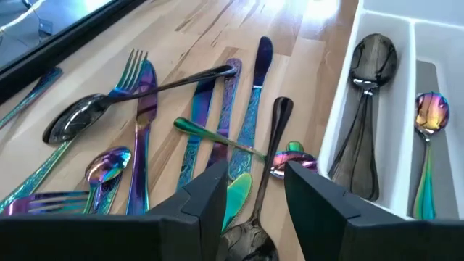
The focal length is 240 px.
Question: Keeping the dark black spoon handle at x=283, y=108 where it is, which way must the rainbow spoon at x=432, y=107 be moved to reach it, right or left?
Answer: left

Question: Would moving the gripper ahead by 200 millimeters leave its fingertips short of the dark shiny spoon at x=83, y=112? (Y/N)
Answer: N

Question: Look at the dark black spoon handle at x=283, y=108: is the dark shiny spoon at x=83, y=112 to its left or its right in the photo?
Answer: left

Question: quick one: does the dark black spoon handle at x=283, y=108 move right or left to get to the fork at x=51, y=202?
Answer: left

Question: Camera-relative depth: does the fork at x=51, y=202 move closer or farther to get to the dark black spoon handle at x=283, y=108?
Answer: farther

